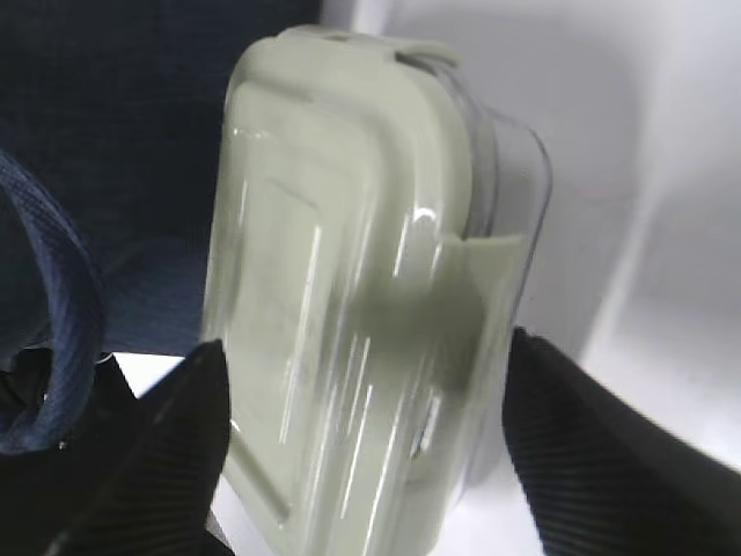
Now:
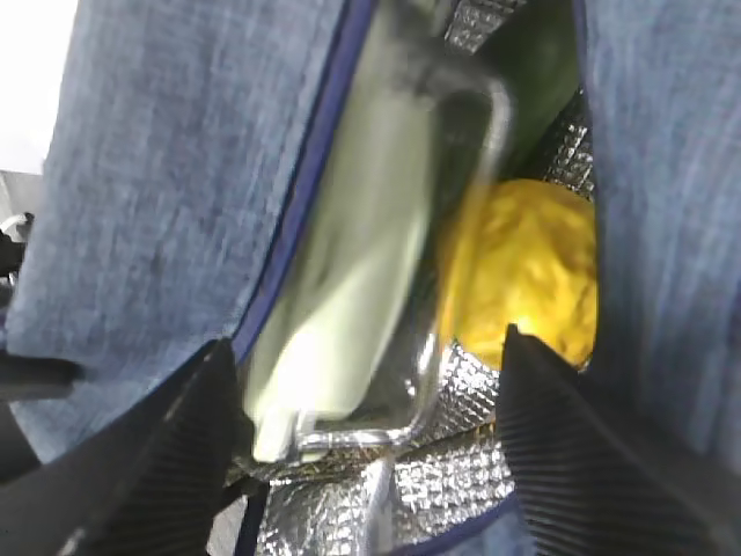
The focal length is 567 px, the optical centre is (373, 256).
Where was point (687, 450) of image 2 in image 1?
on the gripper
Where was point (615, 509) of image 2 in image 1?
on the gripper
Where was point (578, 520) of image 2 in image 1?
on the gripper
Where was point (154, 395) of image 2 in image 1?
on the gripper
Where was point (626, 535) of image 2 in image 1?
on the gripper
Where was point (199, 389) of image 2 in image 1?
on the gripper
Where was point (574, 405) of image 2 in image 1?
on the gripper
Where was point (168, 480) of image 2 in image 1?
on the gripper
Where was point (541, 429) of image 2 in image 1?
on the gripper
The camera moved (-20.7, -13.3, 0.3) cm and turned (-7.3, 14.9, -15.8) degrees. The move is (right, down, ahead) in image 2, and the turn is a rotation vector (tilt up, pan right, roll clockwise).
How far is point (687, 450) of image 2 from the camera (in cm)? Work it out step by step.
In image 1: it moves with the camera, so can't triangulate
Depth ≈ 7.7 cm
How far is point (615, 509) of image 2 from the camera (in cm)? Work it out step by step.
In image 1: it moves with the camera, so can't triangulate
Depth ≈ 7.1 cm
